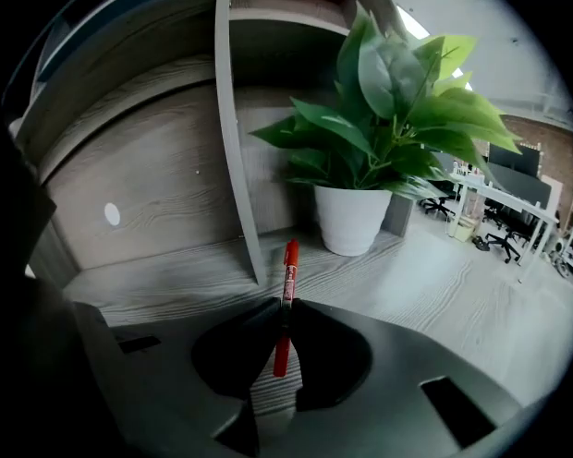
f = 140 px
I'd like the distance from the camera to the point near [235, 129]. Round it. Answer: Along the camera's viewing axis, the point near [235, 129] is 8 cm out.
the depth at the potted green plant near [361, 147]? Round it. Answer: The camera depth at the potted green plant near [361, 147] is 8 cm.
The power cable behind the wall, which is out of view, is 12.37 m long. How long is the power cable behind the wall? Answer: 12.37 m
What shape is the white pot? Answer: It is round and narrows toward the bottom.
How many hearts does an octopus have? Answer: An octopus has three hearts.
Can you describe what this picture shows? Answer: A gripper holds a red pen or marker above a wood-grain desk, with a leafy green plant in a white pot by some shelving and an office area in the background.
